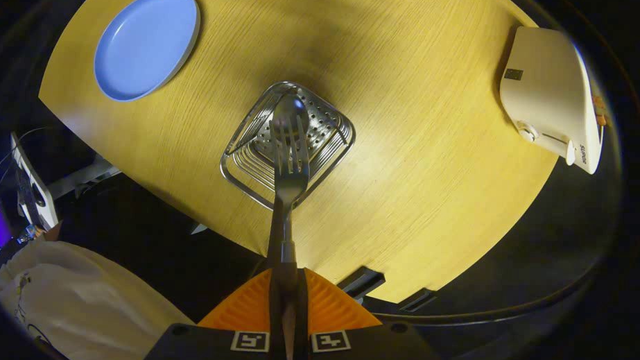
Question: how far away is the blue plate at (147, 44) from the spot at (258, 301)
No need to be exact.
Answer: It comes to 0.37 m.

Question: Which is closest to the camera between the spot at (339, 335) and the spot at (410, 108)?
Answer: The spot at (339, 335) is closer.

Question: Looking at this photo, is the spot at (258, 301) or the spot at (185, 107) farther from where the picture was taken?
Answer: My answer is the spot at (185, 107).

Question: Please tell me the depth of the blue plate at (147, 44) as seen from the camera. No need to be exact.
Answer: Its depth is about 0.19 m.

Question: What's the z-distance of the spot at (128, 173) from the camera? No need to be exact.
Answer: It's about 0.28 m away.

Question: What's the depth to the spot at (175, 35)? No need to be exact.
Answer: About 0.19 m.

Question: In this picture, how far from the camera is the spot at (215, 76)? No need to be exact.
Answer: It's 0.23 m away.

